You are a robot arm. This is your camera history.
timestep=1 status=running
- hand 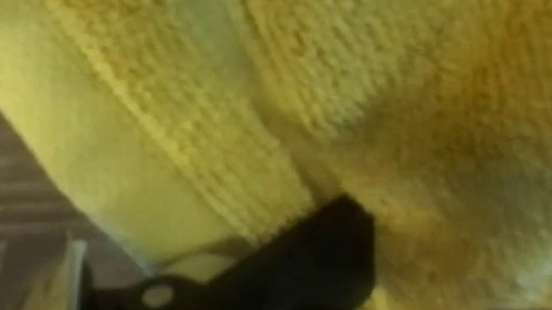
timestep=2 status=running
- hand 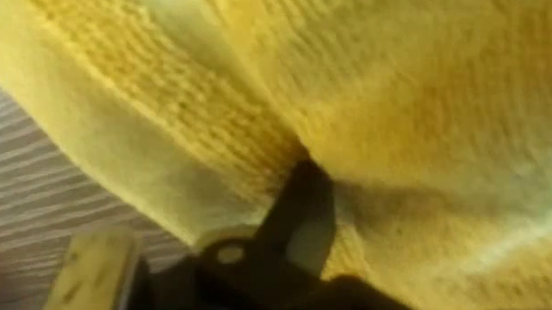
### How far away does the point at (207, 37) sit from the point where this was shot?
~130 mm.

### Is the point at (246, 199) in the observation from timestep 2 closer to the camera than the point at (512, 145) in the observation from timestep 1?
No.

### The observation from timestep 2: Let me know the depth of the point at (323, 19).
~119 mm.

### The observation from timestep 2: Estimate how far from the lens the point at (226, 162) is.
~141 mm.

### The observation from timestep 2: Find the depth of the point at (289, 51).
~125 mm.

